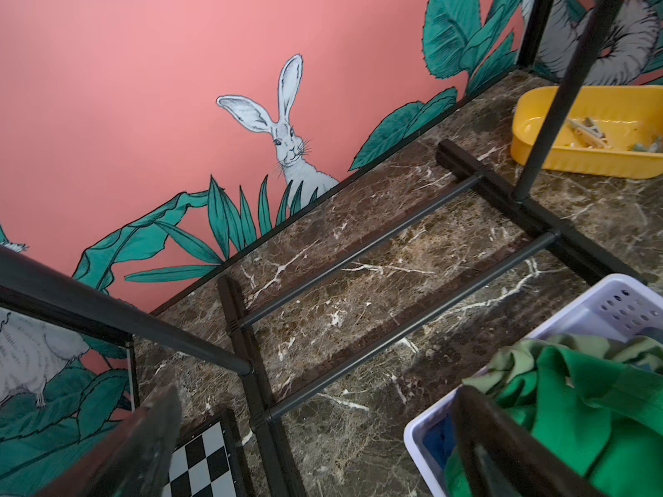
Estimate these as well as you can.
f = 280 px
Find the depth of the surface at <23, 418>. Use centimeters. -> Estimated at 37.4 cm.
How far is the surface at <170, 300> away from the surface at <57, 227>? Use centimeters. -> The distance is about 26.7 cm.
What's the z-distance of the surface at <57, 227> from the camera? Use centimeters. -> The camera is 42.6 cm from the surface at <57, 227>.
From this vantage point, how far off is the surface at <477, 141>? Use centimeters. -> About 64.5 cm from the camera.
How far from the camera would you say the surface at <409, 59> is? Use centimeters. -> The camera is 59.8 cm from the surface at <409, 59>.
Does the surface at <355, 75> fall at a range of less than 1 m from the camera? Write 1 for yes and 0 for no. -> 1
